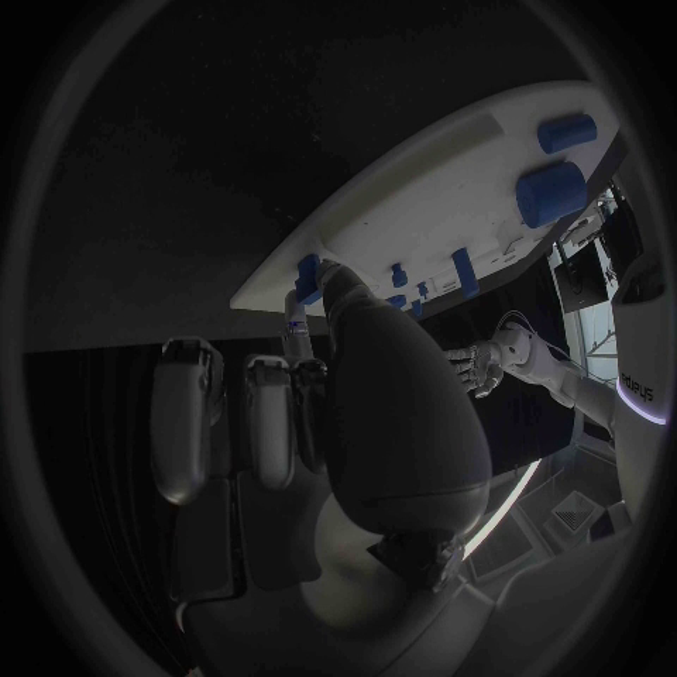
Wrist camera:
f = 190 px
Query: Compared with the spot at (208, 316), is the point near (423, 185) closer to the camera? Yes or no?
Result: Yes
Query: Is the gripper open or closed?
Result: Partly closed, thumb and finger pinching
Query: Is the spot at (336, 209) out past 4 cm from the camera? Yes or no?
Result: Yes
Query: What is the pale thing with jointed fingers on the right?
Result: A robotic hand
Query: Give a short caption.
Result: Robot hand near a table of blue parts
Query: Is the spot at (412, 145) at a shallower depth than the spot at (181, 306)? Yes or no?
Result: Yes
